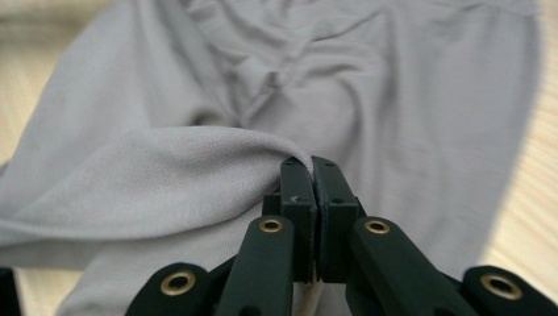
Compared with the spot at pixel (255, 88), is the spot at pixel (113, 152) farther from the camera? Reply YES or NO. Answer: NO
Compared with the spot at pixel (337, 181), is the spot at pixel (442, 206) farther from the camera? Reply YES or NO. Answer: YES
Compared with the spot at pixel (473, 34), is the spot at pixel (287, 204) farther from the camera? Reply YES or NO. Answer: NO
